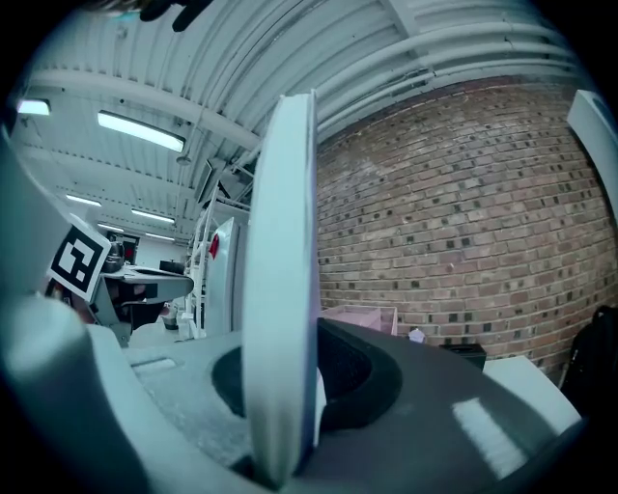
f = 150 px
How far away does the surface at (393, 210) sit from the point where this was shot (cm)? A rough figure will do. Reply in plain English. Its depth is about 78 cm.
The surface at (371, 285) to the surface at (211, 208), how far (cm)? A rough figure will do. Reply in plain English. About 139 cm.
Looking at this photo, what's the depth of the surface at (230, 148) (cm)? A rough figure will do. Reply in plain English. I'd estimate 170 cm.
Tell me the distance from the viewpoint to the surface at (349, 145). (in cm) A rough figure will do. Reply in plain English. I'd say 108 cm.
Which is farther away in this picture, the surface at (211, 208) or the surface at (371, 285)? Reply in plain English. The surface at (211, 208), by depth.
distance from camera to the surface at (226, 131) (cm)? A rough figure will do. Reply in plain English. Close to 128 cm.
